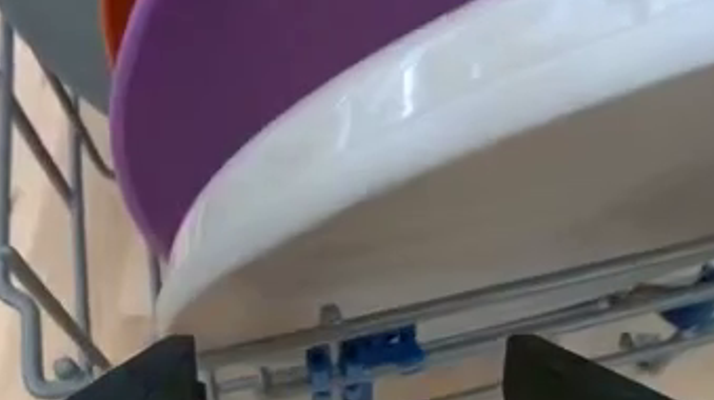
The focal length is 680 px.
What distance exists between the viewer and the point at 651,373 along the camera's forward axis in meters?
0.269

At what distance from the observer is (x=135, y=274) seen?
281mm

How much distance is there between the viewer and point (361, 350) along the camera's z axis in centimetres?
15.5

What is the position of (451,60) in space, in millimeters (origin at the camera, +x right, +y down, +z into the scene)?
(11, -17, 86)

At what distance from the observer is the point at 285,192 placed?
0.307 feet

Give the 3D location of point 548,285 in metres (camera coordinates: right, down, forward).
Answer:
(0.044, 0.020, 0.161)

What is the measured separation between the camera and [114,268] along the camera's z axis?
28.2 centimetres

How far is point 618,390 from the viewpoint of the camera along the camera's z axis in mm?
85

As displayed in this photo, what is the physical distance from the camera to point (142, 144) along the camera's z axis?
0.420ft

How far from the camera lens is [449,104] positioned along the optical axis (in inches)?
3.35

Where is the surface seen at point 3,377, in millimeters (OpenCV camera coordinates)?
(-137, 68, 248)

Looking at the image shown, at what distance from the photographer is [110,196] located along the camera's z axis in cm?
30.7
